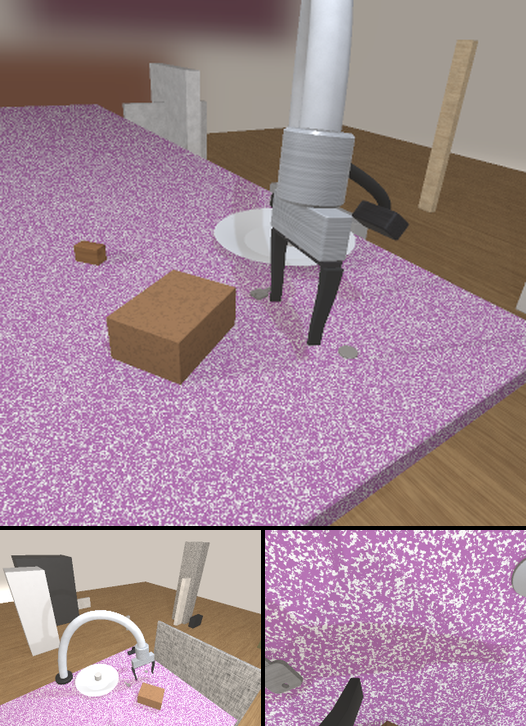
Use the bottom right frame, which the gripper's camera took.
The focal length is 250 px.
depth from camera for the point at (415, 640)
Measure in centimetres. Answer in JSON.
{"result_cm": 14.2}
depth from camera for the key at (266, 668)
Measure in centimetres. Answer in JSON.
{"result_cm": 15.0}
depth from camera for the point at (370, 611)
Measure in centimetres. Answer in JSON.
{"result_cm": 13.3}
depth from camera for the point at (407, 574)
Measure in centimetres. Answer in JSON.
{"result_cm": 12.2}
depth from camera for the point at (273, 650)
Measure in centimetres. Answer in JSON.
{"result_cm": 14.7}
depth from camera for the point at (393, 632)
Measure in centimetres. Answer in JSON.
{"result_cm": 14.0}
